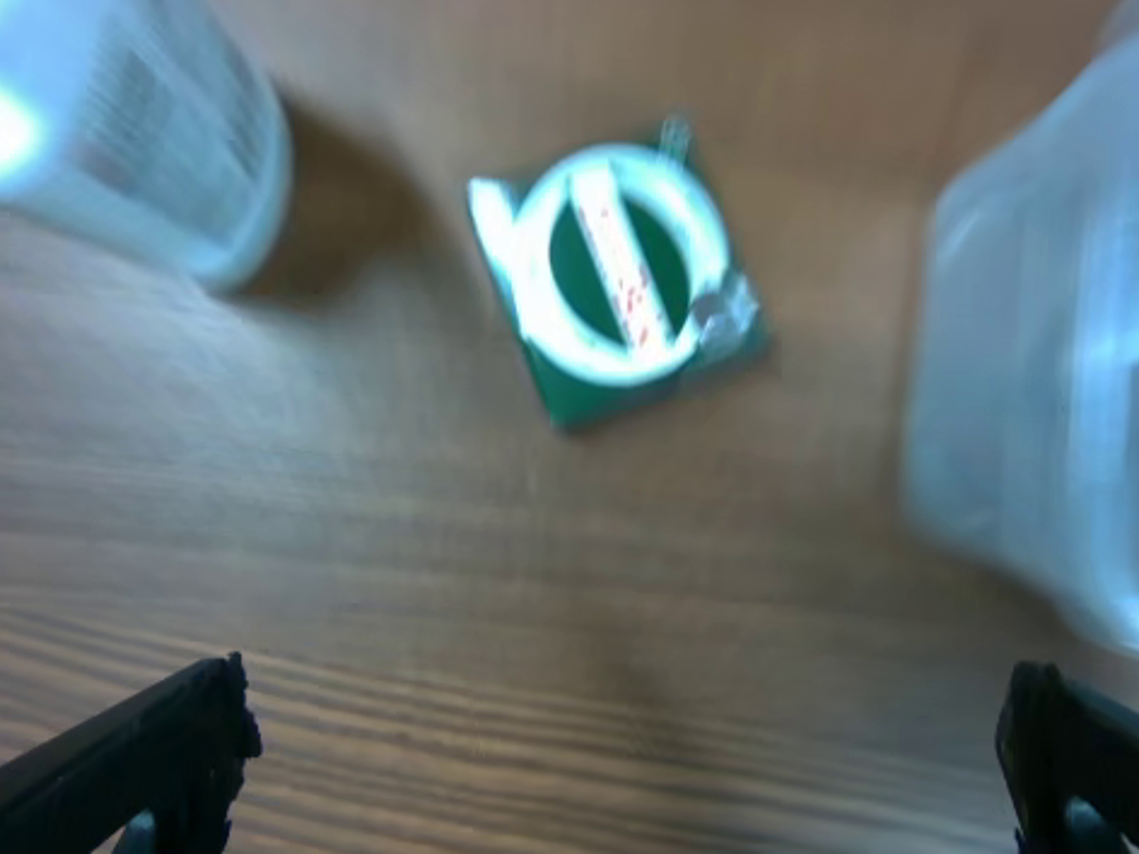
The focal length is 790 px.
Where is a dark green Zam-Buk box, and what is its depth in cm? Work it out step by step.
Location: (614, 261)
Edges: (572, 156), (666, 394)
Size in the image = sqrt((666 - 572)^2 + (394 - 156)^2) = 256 px
True size ≈ 6.7 cm
Distance from the camera = focal length * true size / size in the image = 790 * 6.7 / 256 = 20.7 cm
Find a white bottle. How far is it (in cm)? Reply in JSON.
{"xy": [73, 97], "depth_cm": 13.0}
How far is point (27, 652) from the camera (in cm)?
21.4
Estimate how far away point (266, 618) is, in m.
0.220
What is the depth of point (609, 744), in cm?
22.8
